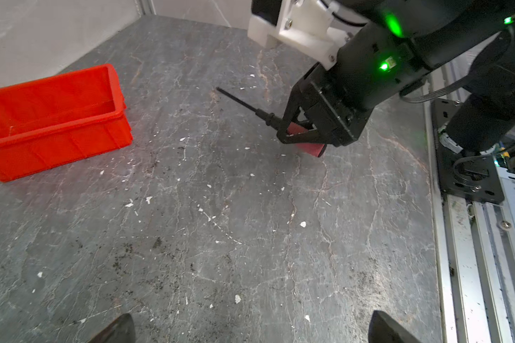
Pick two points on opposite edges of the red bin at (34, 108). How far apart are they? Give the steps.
True span ≈ 13.0 cm
Edges: (27, 82), (46, 168)
Span in pixels = √((46 - 27)² + (168 - 82)²) = 88 px
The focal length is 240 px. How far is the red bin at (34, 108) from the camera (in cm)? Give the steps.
Depth = focal length × true span / span in pixels = 240 × 13.0 / 88 = 35.5 cm
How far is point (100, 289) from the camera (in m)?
0.25
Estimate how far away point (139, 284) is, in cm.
25.6
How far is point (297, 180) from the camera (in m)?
0.34
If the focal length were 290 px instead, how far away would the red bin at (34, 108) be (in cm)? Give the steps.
Depth = focal length × true span / span in pixels = 290 × 13.0 / 88 = 42.8 cm
